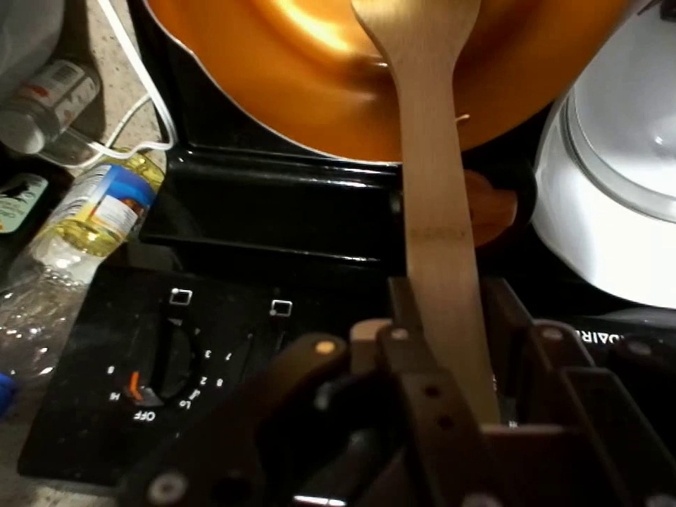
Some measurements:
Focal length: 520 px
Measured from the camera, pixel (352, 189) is 47.5 centimeters away.
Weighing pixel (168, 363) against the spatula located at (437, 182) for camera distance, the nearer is the spatula located at (437, 182).
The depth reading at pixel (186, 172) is 48.6 centimeters.
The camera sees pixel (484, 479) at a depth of 7.3 centimeters.
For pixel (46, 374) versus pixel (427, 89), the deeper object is pixel (46, 374).
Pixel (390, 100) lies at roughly 32.6 centimeters from the camera.
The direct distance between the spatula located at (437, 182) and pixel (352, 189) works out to 29.7 centimeters.
